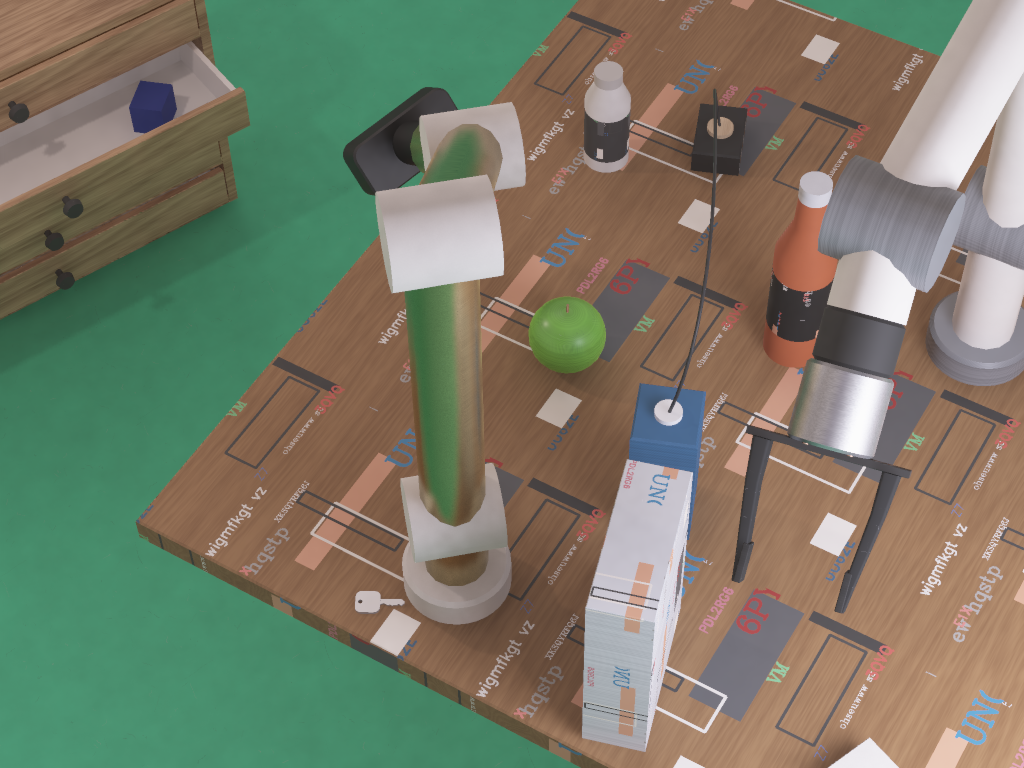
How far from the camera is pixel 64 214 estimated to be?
2.805 metres

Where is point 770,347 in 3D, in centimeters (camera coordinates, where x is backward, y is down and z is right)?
(-205.6, -3.6, 25.5)

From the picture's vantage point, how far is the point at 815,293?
197.3 centimetres

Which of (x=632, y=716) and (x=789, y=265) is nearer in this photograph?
(x=632, y=716)

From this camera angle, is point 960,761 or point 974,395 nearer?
point 960,761

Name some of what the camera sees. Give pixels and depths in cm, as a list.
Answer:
- key [373, 602]: 189.4 cm

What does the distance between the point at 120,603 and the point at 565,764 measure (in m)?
0.630

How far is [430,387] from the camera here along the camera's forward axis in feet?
5.341

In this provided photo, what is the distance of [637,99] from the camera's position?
229.6 centimetres

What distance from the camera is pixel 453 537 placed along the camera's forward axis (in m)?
1.793

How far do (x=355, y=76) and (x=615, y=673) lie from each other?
6.033ft

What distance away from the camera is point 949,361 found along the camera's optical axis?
2.031 meters

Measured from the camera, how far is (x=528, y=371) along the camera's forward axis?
2.061 meters

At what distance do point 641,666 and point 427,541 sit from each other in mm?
224

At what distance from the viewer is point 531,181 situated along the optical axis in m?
2.222

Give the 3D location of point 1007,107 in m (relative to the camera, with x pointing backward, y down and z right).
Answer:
(-1.783, -0.236, 0.423)

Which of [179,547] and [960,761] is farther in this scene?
[179,547]

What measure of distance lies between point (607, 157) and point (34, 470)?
107.9cm
